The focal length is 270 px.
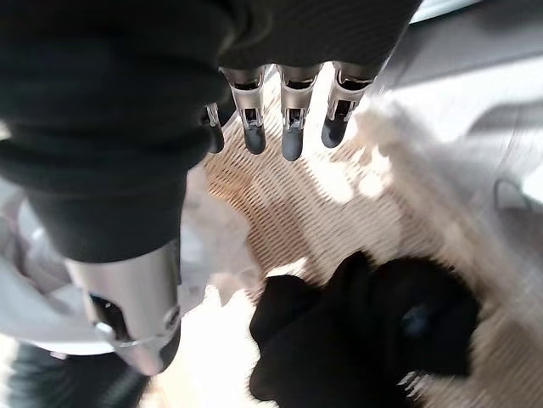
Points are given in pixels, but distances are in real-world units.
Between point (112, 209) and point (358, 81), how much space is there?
105 mm

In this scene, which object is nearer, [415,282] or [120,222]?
[120,222]

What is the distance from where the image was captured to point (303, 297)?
0.847 feet

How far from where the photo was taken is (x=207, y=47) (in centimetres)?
5.3

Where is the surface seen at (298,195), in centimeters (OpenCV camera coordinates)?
(4.7, -2.5, 31.8)

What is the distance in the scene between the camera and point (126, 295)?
7.6 cm

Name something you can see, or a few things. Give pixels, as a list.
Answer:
- black cloth (374, 331)

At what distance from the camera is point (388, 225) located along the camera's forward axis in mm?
264

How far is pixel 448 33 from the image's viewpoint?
24.6cm

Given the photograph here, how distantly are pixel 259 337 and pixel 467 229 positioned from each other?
20.5cm

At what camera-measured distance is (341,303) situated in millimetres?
233

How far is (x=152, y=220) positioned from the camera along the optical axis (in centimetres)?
6.6

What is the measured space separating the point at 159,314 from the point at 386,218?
240 mm

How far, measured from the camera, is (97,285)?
71 mm

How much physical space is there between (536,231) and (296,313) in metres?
0.198

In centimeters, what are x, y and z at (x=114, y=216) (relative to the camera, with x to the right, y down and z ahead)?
(-3.3, 0.0, 6.1)

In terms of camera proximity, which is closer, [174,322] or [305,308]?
[174,322]

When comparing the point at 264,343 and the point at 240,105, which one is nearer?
the point at 240,105
